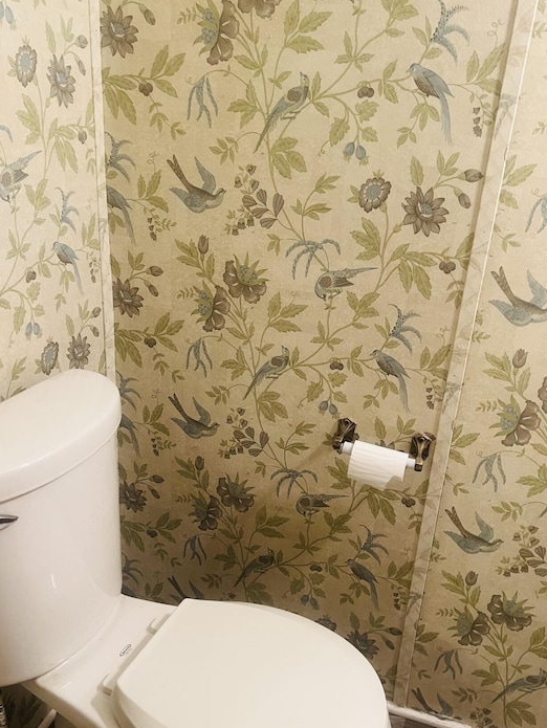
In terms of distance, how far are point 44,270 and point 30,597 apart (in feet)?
1.75

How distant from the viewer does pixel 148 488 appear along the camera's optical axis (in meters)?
1.40

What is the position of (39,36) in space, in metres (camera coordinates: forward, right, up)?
(0.97, -0.36, 0.51)

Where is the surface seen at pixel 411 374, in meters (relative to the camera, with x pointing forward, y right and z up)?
(1.12, 0.25, -0.02)

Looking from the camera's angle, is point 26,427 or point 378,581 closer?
point 26,427

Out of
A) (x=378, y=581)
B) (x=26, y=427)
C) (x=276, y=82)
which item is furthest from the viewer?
(x=378, y=581)

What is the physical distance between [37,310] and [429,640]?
103 cm

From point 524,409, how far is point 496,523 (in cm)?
24

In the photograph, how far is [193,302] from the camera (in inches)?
47.6

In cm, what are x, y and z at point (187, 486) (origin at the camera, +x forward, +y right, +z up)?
(136, -19, -27)

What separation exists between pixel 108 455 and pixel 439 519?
645mm

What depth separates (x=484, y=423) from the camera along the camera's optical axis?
110 cm

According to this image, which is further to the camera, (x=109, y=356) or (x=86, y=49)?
(x=109, y=356)

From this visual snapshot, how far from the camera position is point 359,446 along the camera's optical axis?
44.4 inches

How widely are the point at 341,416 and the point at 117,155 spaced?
2.13 ft

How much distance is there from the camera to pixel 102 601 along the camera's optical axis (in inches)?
40.3

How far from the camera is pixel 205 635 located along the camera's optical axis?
981mm

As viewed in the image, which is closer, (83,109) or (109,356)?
(83,109)

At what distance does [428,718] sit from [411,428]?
2.32ft

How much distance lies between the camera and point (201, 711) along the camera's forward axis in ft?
2.80

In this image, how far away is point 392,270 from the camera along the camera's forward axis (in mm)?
1070

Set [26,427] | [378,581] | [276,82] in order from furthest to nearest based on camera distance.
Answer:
1. [378,581]
2. [276,82]
3. [26,427]

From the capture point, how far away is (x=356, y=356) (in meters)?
1.14
